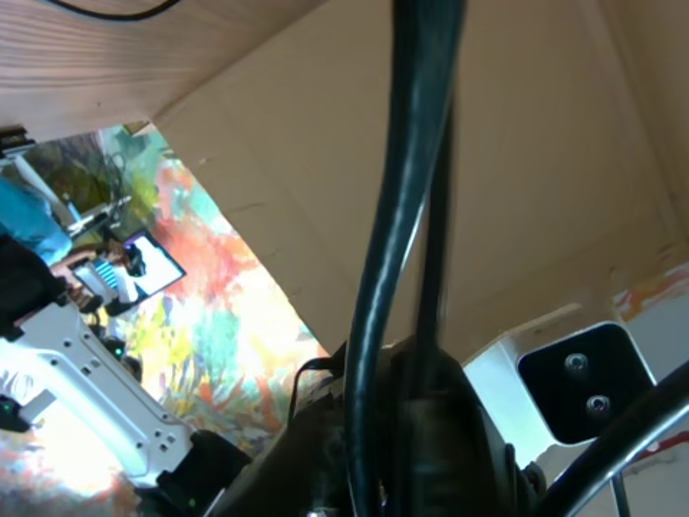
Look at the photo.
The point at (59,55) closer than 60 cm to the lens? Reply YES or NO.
YES
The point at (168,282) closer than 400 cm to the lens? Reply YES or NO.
YES
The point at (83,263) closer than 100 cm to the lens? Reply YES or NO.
NO
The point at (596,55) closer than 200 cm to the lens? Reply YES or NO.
YES
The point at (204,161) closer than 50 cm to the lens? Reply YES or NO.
NO
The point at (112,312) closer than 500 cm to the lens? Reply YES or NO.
YES
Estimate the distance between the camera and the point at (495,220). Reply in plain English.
Estimated at 90.2 cm.
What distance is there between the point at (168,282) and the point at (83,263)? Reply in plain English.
Roughly 41.0 cm in a straight line.
